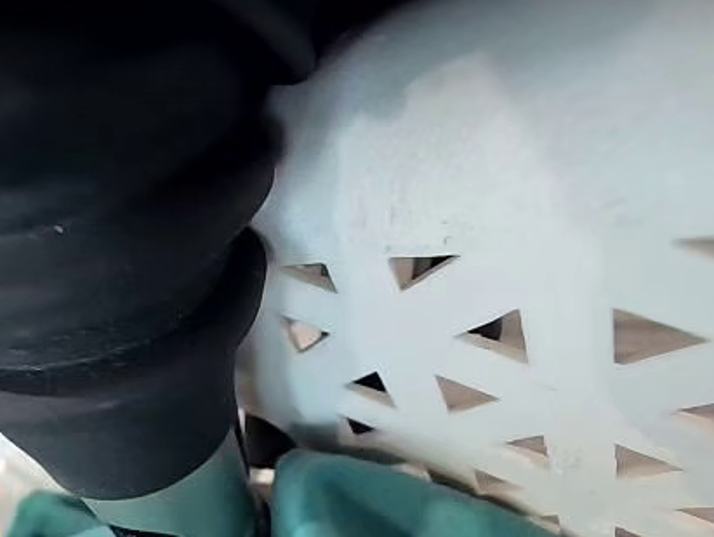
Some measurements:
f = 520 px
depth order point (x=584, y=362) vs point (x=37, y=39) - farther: point (x=584, y=362)
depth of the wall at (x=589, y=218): 2.4 in
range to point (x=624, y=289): 2.5 in
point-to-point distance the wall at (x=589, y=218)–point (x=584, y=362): 0.8 in
